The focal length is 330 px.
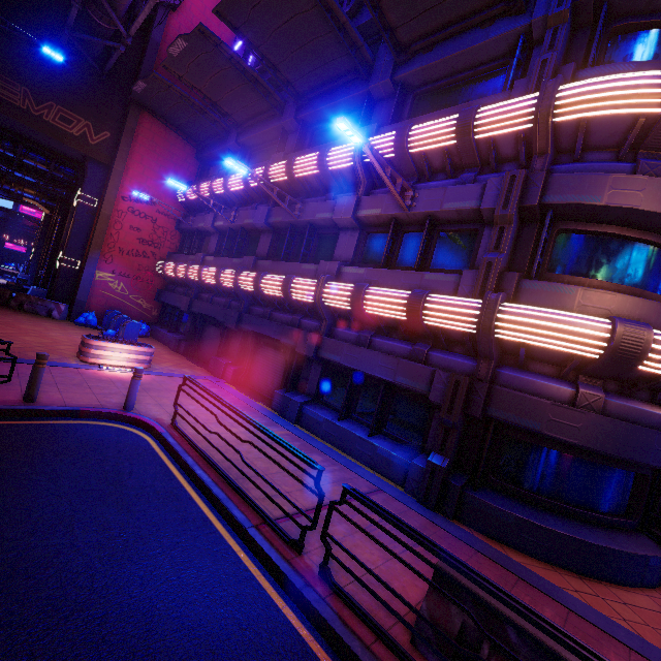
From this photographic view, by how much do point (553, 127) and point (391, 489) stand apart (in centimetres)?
871

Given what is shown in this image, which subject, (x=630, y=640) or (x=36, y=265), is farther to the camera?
(x=36, y=265)

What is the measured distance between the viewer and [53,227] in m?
25.1

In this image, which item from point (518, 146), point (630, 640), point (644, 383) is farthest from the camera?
point (518, 146)

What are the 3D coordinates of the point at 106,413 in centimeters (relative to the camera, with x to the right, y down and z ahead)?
(-522, 194, 771)

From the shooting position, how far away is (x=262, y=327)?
1296 centimetres

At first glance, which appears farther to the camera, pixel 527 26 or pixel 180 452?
pixel 527 26

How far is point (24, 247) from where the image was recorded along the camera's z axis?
177 ft

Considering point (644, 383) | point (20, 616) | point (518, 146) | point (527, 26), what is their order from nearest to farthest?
point (20, 616), point (644, 383), point (518, 146), point (527, 26)

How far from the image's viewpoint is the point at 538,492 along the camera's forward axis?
7.06m

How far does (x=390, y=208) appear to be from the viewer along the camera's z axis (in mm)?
9859

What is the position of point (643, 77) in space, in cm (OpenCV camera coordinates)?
(576, -464, 607)

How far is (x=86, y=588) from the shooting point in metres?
3.53

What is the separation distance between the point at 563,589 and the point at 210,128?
23271 mm

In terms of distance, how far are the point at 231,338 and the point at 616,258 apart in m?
13.5

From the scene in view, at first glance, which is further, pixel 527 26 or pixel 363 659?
pixel 527 26

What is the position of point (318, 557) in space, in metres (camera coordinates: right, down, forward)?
(-0.17, 3.24, 4.73)

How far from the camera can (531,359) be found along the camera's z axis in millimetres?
7125

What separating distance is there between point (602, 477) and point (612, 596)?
210 cm

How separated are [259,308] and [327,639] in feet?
37.9

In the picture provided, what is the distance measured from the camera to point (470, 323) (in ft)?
23.5

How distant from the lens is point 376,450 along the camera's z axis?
8625mm

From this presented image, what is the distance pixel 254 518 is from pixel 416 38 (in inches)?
527
